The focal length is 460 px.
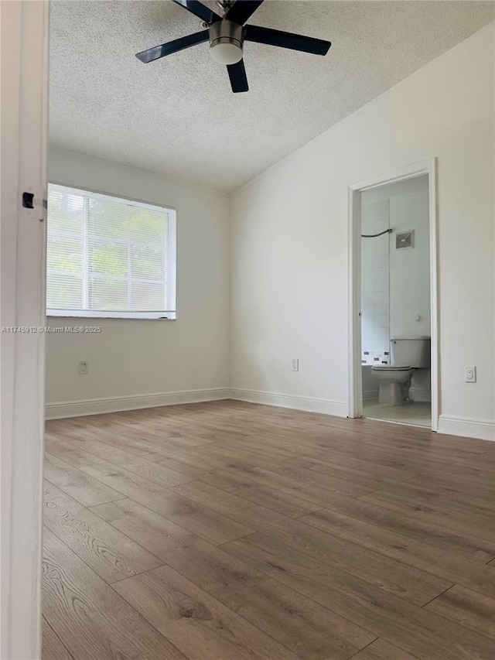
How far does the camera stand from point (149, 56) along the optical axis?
264 cm

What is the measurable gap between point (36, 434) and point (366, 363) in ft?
17.2

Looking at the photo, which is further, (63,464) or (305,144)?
(305,144)

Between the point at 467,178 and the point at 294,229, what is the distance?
1.66 metres

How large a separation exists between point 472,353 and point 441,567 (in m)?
2.10

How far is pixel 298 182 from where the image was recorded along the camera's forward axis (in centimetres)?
441

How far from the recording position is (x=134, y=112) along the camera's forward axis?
3580 mm

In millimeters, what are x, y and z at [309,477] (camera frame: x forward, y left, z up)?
(2188, -295, -697)

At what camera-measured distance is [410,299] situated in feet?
17.1

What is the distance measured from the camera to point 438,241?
3303 mm

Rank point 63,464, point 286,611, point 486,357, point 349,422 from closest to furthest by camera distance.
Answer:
point 286,611
point 63,464
point 486,357
point 349,422

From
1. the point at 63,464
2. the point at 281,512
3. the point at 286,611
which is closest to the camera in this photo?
the point at 286,611

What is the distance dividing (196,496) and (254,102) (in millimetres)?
3010

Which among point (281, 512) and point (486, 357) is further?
point (486, 357)

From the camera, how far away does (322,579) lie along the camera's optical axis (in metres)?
1.23

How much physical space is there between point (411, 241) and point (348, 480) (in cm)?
379

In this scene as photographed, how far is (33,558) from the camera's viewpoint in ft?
2.12

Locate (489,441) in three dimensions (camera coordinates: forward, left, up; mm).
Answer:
(2961, -1556, -715)

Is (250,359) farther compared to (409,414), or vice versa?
(250,359)

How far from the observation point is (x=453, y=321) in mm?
3201

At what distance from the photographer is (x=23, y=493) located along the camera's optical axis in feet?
2.08

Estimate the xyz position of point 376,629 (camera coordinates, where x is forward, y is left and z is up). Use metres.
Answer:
(1.01, -0.28, -0.65)

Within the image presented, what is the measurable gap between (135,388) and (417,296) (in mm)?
3199
